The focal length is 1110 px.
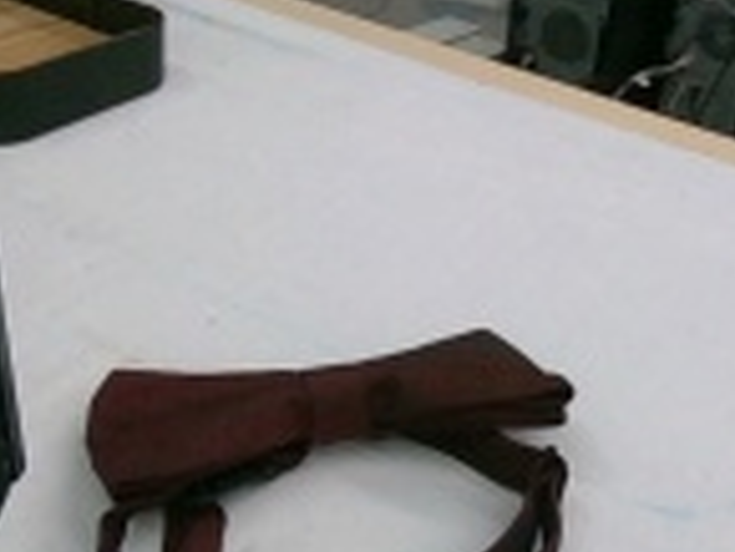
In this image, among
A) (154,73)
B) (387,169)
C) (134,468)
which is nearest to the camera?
(134,468)

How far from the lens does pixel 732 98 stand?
172.3 cm

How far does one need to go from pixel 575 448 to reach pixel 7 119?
0.25 meters

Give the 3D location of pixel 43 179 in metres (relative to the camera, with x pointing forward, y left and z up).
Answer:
(0.404, 0.117, 0.035)

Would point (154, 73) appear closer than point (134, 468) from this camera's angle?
No

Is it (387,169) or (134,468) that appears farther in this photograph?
(387,169)

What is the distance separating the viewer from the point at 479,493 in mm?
276

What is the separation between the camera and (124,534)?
0.833ft

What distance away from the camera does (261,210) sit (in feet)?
1.29

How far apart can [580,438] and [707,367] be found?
0.178 ft

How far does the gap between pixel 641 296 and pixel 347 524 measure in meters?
0.14

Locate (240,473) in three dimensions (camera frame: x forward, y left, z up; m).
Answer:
(0.266, 0.030, -0.047)

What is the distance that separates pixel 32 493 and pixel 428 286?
139 millimetres

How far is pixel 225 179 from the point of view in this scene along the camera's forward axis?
0.41 metres

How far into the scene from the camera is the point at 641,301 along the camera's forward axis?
352 mm

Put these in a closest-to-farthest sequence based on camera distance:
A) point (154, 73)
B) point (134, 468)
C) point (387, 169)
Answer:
point (134, 468) → point (387, 169) → point (154, 73)

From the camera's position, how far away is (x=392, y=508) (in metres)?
0.27

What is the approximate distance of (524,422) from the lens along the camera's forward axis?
0.27 meters

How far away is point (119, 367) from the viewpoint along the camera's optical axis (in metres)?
0.31

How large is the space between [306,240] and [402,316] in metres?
0.05

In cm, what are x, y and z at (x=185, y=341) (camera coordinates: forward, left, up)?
(32.5, 5.3, -1.9)

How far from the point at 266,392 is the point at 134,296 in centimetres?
8.7
